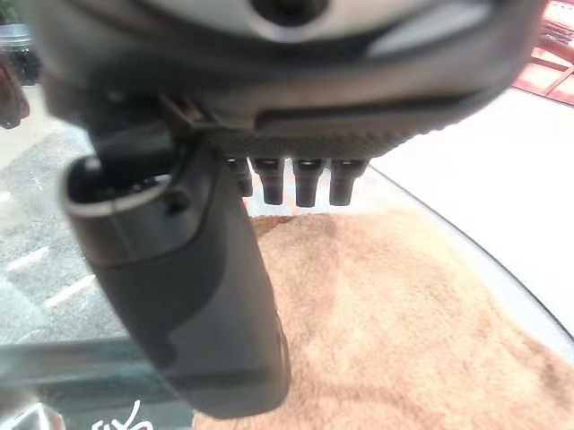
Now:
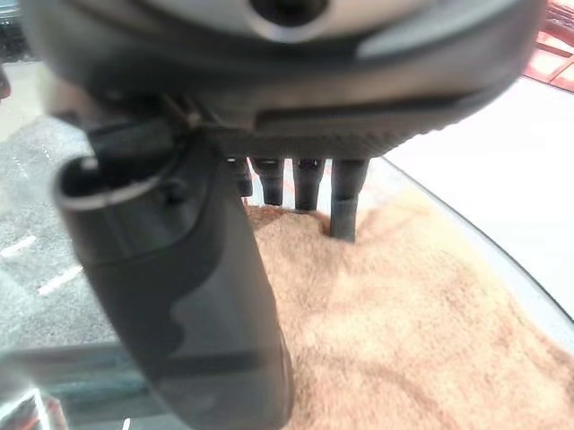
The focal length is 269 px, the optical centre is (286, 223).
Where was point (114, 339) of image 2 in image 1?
[126, 330]
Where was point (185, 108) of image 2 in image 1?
on the gripper
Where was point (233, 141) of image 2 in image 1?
on the gripper
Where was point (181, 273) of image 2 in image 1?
on the gripper
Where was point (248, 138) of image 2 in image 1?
on the gripper
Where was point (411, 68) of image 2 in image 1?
on the gripper
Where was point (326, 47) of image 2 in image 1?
on the gripper
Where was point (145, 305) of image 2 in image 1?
on the gripper
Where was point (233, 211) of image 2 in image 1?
on the gripper
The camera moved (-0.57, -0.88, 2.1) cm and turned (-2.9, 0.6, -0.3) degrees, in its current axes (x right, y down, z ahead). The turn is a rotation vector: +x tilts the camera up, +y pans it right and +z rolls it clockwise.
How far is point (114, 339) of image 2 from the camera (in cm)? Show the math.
Match in image 1: (126, 330)
Lens distortion: small
Without the rotation = (126, 330) rotated by (2.9, -0.6, 0.3) degrees = (125, 314)
Parallax in y = 314 − 339 = -25 px
Pixels from centre = 314 − 223 = 91 px
Depth = (focal length × move down − pixels from centre × move ahead) / parallax = (269 × (-0.88) − 91 × 2.1) / (-25) = (-236.72 − 191.1) / (-25) = -427.82 / (-25) = 17.1 cm
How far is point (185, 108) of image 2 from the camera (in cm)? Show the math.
Match in image 1: it moves with the camera, so can't triangulate
Depth by eye ≈ 5.3 cm
